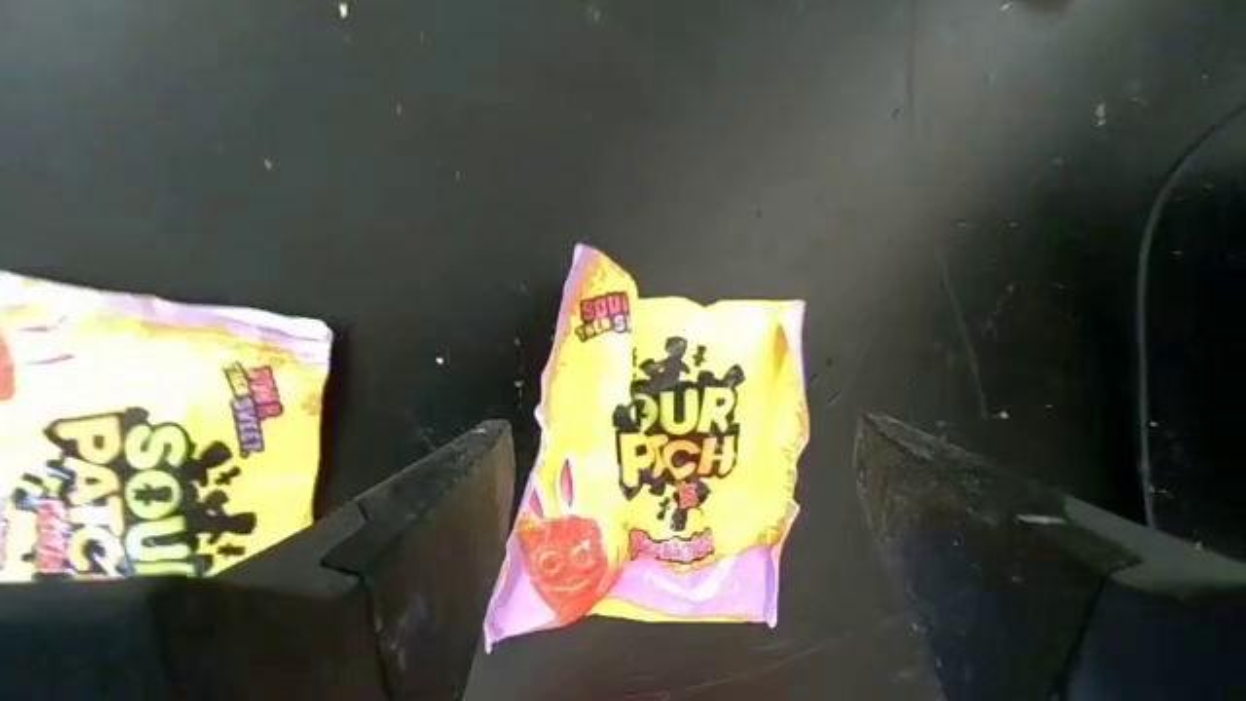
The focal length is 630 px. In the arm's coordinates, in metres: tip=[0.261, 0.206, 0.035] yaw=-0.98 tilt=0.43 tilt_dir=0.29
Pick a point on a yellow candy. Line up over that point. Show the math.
Yellow candy: pixel (670, 468)
Where the gripper would land: (658, 442)
Error right in the picture ≈ 0.002 m
Error up in the picture ≈ -0.005 m
Picture right, in the arm's axes = (cos(yaw), sin(yaw)) = (cos(-0.98), sin(-0.98)) = (0.557, -0.830)
Picture up, in the arm's axes = (-sin(yaw), cos(yaw)) = (0.830, 0.557)
Move = error right * picture right + error up * picture up = 0.002 * (0.557, -0.830) + (-0.005) * (0.830, 0.557) = (-0.003, -0.004) m
Target = tip + move = (0.261, 0.206) + (-0.003, -0.004) = (0.258, 0.202) m
Length of the move = sqrt((-0.003)^2 + (-0.004)^2) = 0.005 m
Lined up to begin with (within 0.02 m)? 0.005 < 0.02, so yes
